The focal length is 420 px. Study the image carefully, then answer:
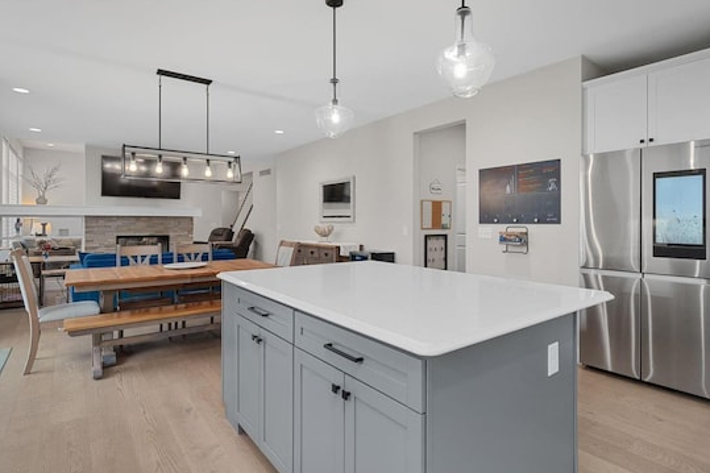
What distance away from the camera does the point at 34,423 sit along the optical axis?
2531 millimetres

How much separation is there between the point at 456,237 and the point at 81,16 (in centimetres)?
434

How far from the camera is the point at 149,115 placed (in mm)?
5597

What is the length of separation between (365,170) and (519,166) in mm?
2547

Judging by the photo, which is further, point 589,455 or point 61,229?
point 61,229

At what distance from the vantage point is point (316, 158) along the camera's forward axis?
23.4 feet

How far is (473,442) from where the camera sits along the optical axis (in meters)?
1.19

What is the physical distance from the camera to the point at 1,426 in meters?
2.50

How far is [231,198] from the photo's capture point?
1176 cm

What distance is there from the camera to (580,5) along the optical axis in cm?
270

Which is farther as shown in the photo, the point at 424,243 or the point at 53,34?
the point at 424,243

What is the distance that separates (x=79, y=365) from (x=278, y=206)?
5.15 m

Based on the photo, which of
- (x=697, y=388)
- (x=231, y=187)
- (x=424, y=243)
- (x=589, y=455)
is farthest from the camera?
(x=231, y=187)

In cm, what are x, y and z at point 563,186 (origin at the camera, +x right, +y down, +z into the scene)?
(179, -43, 351)

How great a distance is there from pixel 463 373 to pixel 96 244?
8.49m

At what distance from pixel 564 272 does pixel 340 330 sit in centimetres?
282

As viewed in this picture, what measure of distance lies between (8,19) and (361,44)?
244 centimetres

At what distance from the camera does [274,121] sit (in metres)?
5.89

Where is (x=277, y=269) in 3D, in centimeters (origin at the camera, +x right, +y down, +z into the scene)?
(-48, 21, 260)

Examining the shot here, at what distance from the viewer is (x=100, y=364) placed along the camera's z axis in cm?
329

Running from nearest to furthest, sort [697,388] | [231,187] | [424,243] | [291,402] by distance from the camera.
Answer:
[291,402]
[697,388]
[424,243]
[231,187]

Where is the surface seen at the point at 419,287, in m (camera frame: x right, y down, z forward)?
(0.30, 0.24, 1.88)
